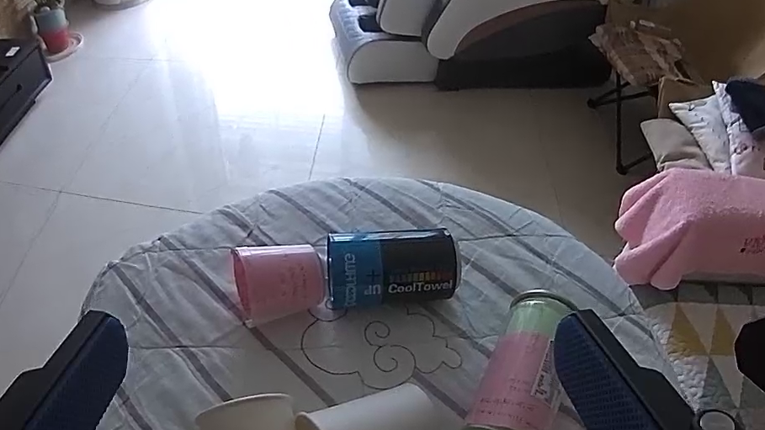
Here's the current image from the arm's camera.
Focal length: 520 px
<question>Ignore everything else; how wide is the pink cup seen at (x=280, y=281)? (Unit: centimeters)</question>
<answer>7.3</answer>
<question>Ignore everything else; how wide is the dark can seen at (x=374, y=266)? (Unit: centimeters)</question>
<answer>6.0</answer>
<question>What's the length of the vector from the pink towel seen at (x=682, y=224) to the dark can seen at (x=374, y=266)? (Unit: centimeters)</question>
<answer>67.4</answer>
<question>What's nearer the camera in this picture, the pink cup seen at (x=280, y=281) or the pink towel seen at (x=682, y=224)?</question>
<answer>pink cup</answer>
<question>How far back from the lens is the dark can seen at (x=374, y=266)? (Unit: centimeters)</question>
<answer>42.2</answer>
<question>Estimate the physical length of the dark can seen at (x=374, y=266) from the picture. (Unit: centimeters)</question>
<answer>11.1</answer>
